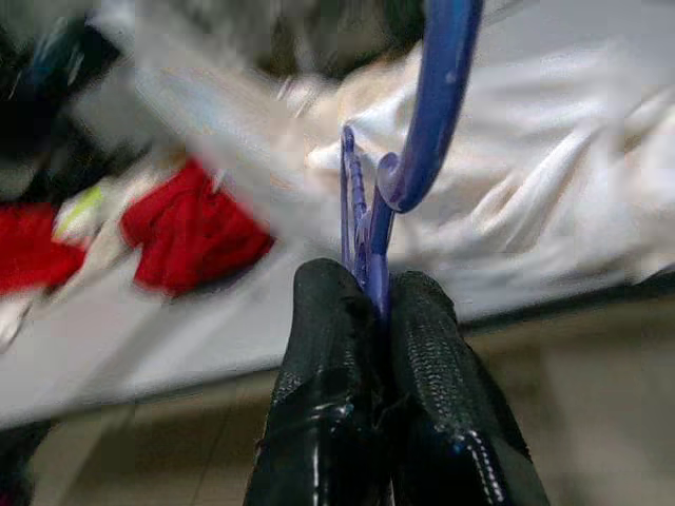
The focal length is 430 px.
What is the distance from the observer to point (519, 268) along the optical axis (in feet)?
0.779

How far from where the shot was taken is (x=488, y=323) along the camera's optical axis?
243mm

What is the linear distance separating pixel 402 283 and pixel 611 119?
0.705 feet

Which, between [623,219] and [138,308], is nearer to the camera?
[623,219]

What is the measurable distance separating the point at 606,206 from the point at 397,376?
0.190m

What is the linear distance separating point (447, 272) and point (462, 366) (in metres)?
0.202

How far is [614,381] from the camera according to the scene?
2.864 feet

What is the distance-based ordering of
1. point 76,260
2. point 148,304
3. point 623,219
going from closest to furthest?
point 623,219 → point 148,304 → point 76,260

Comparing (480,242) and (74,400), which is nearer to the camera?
(480,242)

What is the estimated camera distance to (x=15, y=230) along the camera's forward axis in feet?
2.376

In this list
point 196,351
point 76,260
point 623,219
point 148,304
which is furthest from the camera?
point 76,260

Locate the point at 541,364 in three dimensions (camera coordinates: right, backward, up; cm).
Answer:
(45.5, -95.3, -25.6)

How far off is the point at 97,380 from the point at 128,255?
27.2 cm

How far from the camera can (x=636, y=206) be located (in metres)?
0.207

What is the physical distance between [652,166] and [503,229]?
7.6 cm

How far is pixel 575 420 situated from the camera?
863mm

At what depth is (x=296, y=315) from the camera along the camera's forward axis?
76 millimetres

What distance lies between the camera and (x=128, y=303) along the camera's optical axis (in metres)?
0.497

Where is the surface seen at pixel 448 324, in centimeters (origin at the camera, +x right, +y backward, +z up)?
(1.8, -7.1, -1.2)

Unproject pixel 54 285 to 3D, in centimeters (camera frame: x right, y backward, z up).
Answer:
(-44.9, -67.6, -5.6)

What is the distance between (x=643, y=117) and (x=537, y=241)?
0.087 metres

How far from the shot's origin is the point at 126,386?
36.5 centimetres

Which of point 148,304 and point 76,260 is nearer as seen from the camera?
point 148,304
